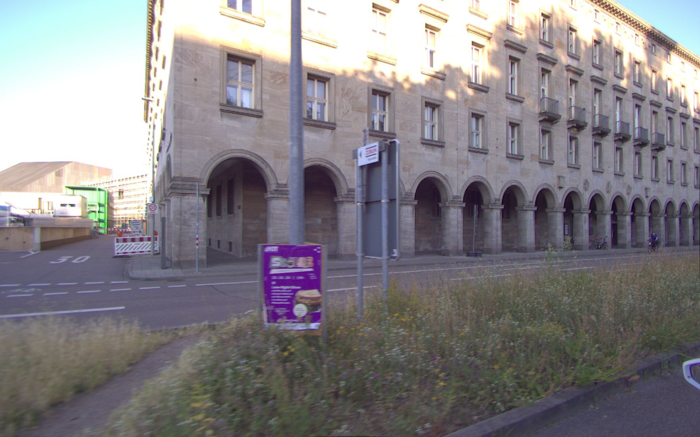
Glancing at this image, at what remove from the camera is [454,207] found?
21.6 m

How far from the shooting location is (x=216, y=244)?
78.8 ft

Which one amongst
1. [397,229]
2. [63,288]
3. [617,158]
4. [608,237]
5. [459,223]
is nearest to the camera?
[397,229]

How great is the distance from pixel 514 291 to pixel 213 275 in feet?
31.1

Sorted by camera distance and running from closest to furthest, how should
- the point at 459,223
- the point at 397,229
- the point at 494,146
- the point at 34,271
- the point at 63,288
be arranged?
1. the point at 397,229
2. the point at 63,288
3. the point at 34,271
4. the point at 459,223
5. the point at 494,146

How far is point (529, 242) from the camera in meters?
25.5

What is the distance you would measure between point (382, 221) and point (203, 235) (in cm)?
1159

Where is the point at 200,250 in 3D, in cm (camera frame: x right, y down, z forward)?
(-605, 113, 1429)

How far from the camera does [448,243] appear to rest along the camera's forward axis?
21328 mm

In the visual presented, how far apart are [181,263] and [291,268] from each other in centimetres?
1189

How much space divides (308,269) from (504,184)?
2303 centimetres

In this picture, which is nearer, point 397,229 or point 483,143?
point 397,229

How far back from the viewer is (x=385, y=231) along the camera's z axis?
15.6 feet

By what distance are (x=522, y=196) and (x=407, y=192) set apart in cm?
1052

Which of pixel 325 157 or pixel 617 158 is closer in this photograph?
pixel 325 157

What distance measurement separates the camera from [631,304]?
4.67 metres

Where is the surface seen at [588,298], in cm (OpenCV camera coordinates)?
(309, 98, 469)

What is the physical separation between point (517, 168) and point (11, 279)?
2619cm

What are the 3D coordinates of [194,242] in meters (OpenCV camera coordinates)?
(-5.76, 0.75, 13.05)

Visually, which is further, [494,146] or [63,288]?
[494,146]

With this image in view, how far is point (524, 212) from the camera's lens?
82.5 feet

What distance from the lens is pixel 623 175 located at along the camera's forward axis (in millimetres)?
32751

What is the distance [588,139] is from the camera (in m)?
29.6
